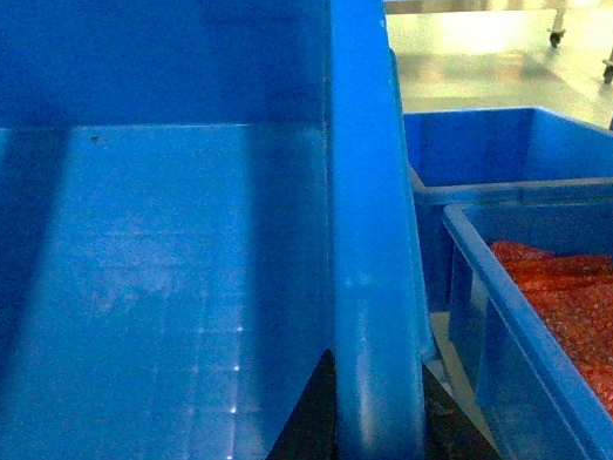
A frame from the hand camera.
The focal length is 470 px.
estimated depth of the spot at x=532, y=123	88 centimetres.
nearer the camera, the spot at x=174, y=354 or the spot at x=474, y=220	The spot at x=174, y=354.
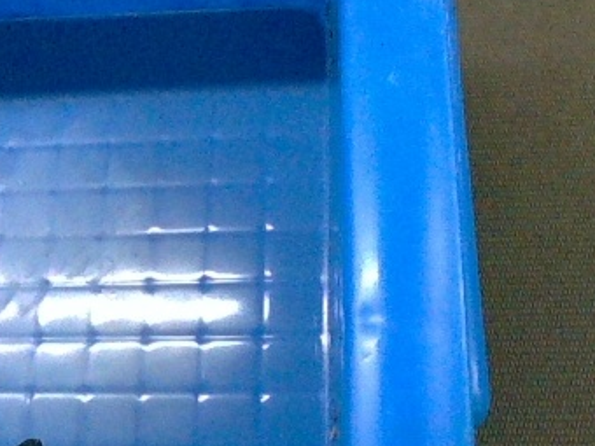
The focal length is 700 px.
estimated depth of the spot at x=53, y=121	30 centimetres.
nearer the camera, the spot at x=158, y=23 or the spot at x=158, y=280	The spot at x=158, y=280.
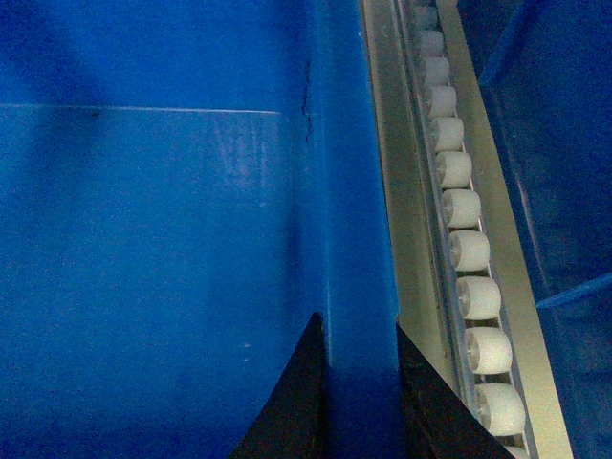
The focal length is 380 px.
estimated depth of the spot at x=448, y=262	28 centimetres.
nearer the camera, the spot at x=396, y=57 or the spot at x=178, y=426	The spot at x=178, y=426.
